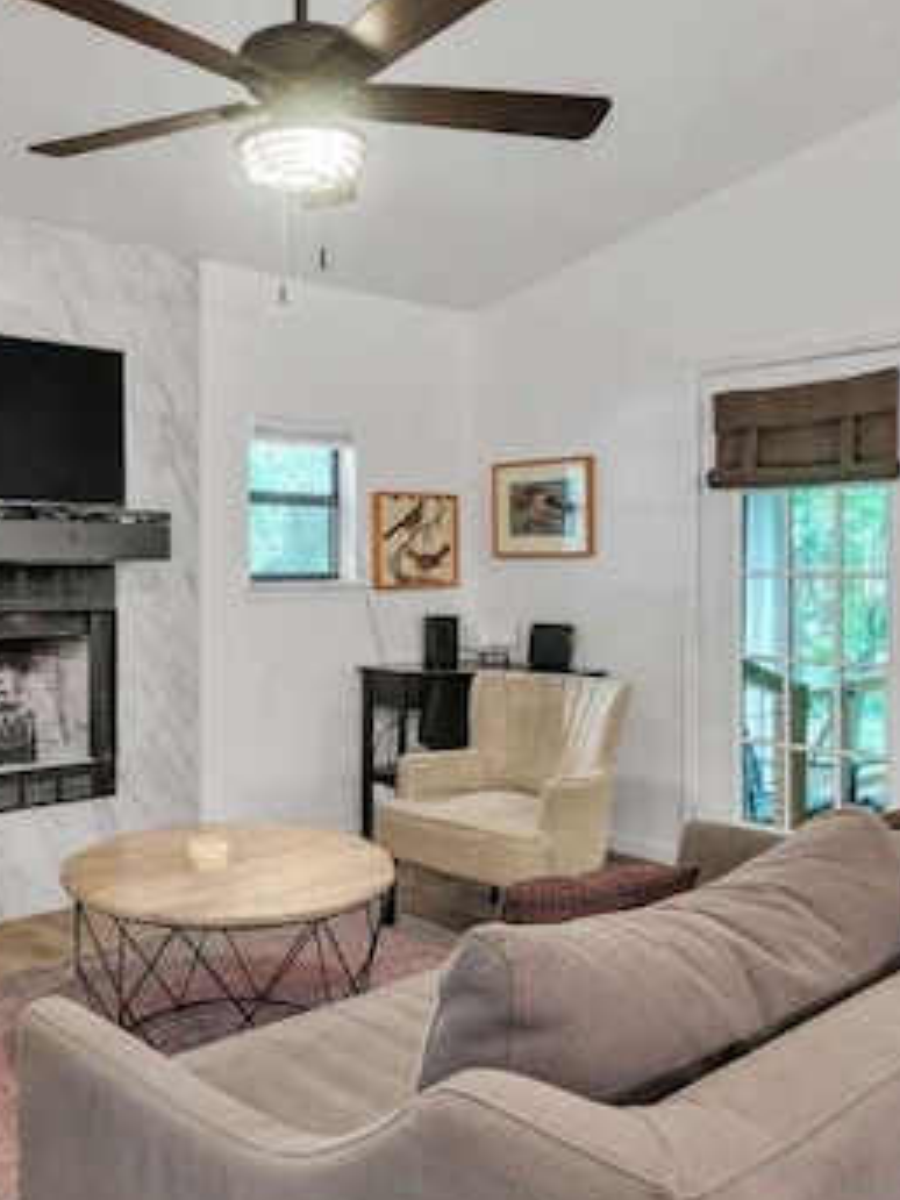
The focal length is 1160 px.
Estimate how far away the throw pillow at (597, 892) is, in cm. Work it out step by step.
Edges: (498, 909), (698, 872)
Physical size ≈ 31.7 cm
Size in pixels = √((698 - 498)² + (909 - 872)²) = 203 px
Depth = focal length · physical size / size in pixels = 1160 · 31.7 / 203 = 181.1 cm
